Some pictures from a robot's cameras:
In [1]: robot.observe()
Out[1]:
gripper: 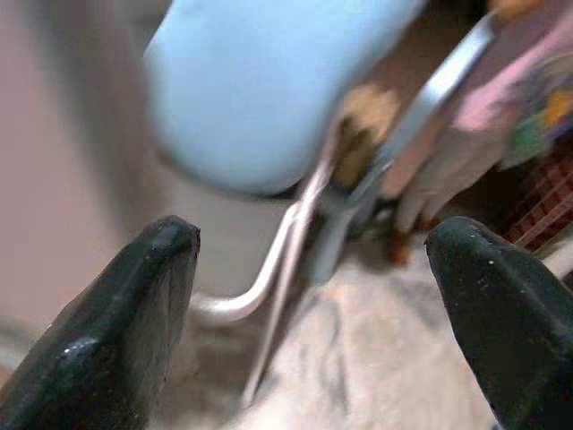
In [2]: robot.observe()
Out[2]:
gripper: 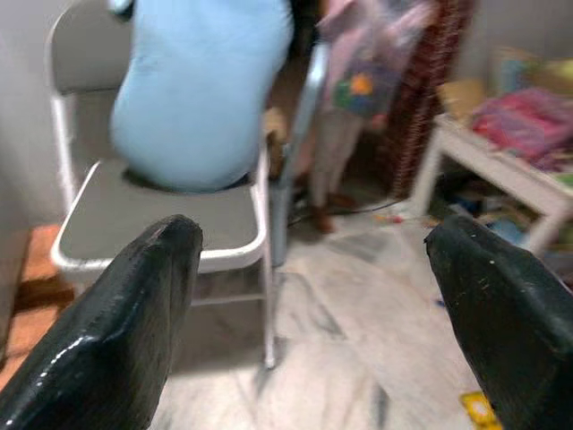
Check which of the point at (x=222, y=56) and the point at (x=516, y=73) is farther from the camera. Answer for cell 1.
the point at (x=516, y=73)

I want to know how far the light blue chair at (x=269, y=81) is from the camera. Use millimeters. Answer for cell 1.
455 millimeters

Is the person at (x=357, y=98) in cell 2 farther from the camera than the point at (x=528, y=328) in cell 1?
yep

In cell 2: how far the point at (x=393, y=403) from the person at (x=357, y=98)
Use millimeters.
805 millimeters

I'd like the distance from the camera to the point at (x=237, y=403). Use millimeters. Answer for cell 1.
757 millimeters

